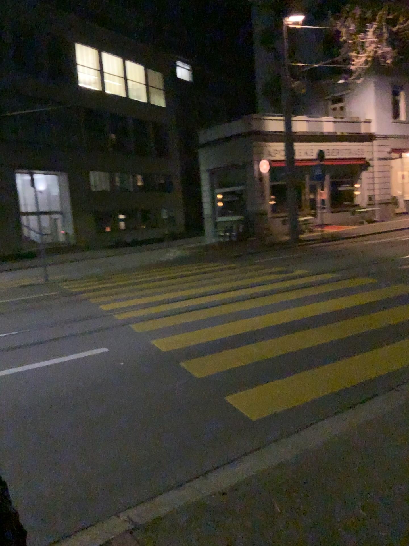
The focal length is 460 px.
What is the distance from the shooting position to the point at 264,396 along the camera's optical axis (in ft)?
13.6

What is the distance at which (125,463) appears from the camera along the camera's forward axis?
3.27 metres

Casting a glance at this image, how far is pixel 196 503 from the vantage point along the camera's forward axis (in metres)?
2.63

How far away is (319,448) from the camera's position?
3.19 meters

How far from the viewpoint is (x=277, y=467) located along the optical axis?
9.77 feet

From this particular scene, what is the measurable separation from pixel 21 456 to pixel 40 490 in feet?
1.68

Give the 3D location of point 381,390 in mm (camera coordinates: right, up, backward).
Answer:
(1614, -1119, -4141)

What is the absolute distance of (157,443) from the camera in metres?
3.50

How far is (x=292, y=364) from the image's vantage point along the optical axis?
484cm

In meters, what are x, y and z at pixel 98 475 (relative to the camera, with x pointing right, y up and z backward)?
(-0.72, -1.43, -3.12)

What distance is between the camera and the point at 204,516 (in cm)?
251

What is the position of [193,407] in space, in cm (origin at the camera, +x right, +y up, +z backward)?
(-9, -125, -407)

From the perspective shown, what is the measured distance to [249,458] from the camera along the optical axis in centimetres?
317

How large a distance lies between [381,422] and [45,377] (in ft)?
11.1
